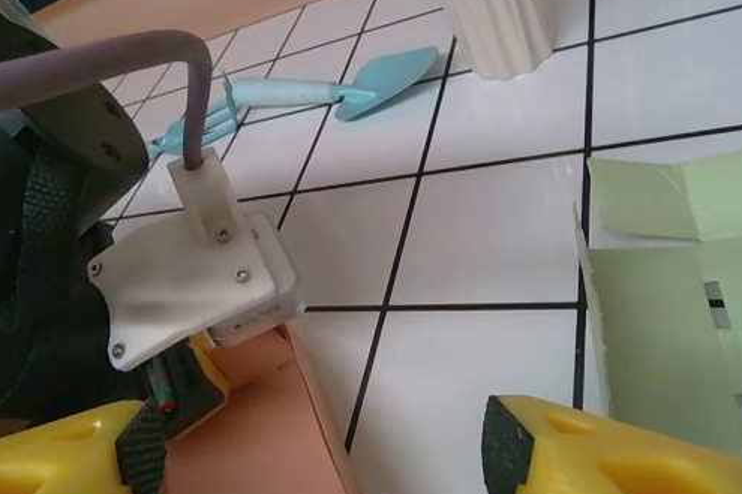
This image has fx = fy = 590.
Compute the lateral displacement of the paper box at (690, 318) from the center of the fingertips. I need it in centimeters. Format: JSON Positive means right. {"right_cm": 14.7}
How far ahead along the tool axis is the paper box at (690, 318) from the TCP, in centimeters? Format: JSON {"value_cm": 12.0}
